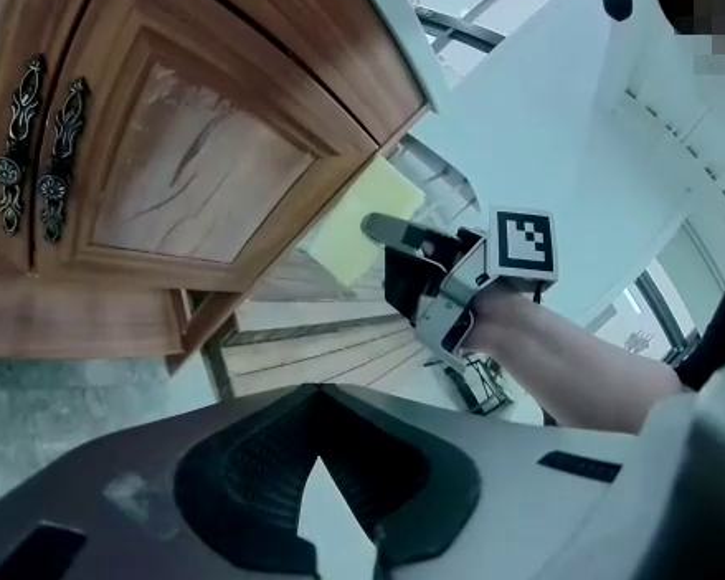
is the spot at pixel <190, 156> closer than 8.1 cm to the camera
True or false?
false
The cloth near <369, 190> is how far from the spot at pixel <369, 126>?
It comes to 7.2 cm.
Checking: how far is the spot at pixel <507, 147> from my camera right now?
It's roughly 194.7 cm from the lens.
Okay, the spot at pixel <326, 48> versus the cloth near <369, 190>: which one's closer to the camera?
It's the spot at pixel <326, 48>.
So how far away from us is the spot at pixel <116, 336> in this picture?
Roughly 33.4 cm.
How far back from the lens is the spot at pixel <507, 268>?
About 20.2 cm from the camera.
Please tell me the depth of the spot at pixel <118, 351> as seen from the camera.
Close to 32.6 cm.
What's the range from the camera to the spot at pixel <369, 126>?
About 22.4 cm.
